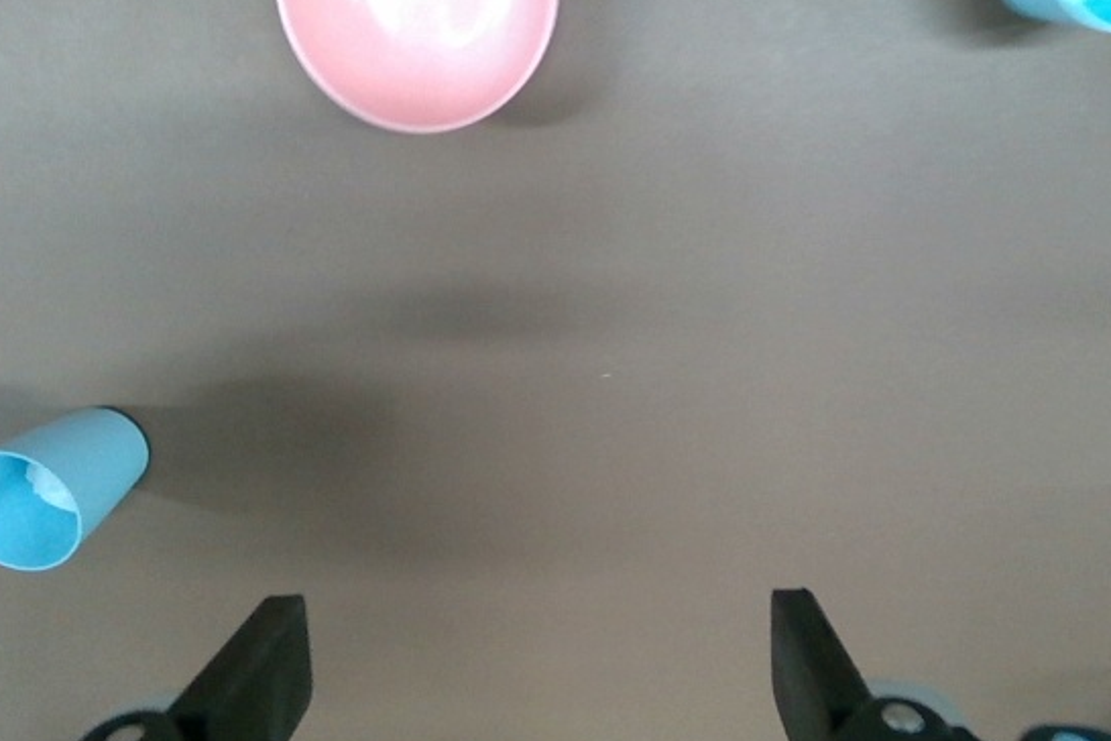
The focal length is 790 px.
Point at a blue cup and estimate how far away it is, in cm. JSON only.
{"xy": [31, 495], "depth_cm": 47.8}
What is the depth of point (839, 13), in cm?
40.3
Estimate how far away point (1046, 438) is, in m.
0.47
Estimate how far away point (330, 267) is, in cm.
46.6
